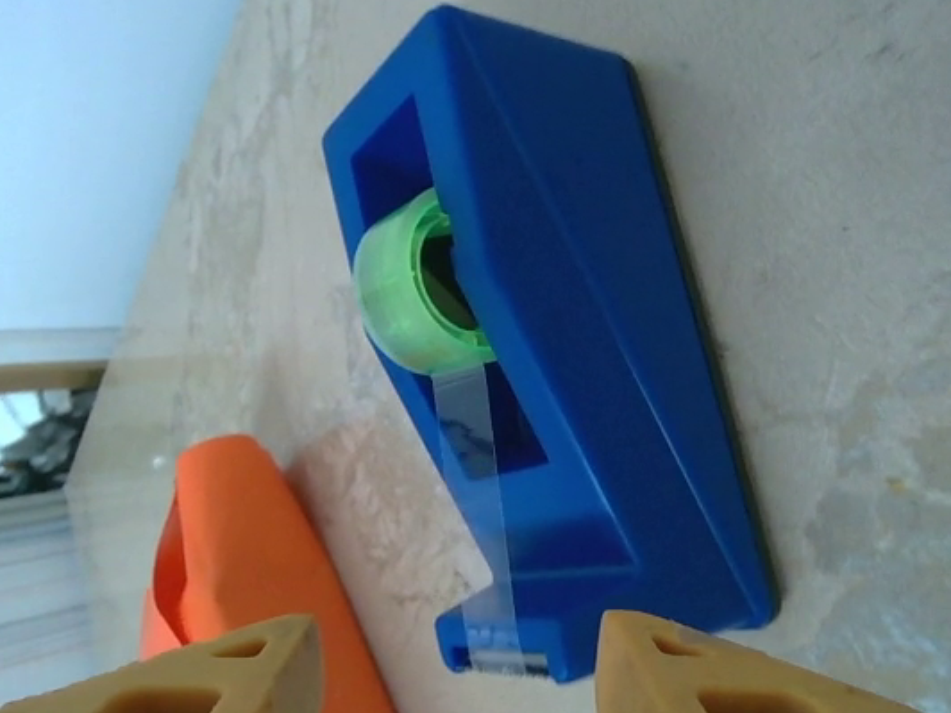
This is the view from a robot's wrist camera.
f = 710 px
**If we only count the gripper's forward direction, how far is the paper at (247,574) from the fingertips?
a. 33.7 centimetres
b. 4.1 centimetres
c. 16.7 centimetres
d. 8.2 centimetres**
c.

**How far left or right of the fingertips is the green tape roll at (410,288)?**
Left by 1.1 centimetres.

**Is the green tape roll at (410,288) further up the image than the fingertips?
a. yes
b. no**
a.

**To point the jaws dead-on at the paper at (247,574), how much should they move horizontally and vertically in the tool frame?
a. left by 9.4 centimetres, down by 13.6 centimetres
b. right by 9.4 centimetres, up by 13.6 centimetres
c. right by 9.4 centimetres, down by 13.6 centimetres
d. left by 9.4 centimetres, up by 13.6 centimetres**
a.

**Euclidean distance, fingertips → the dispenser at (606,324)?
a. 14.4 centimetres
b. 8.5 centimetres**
b.

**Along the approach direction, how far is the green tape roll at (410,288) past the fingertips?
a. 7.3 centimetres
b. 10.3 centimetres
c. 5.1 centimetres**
a.

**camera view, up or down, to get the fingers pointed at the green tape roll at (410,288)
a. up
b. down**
a.

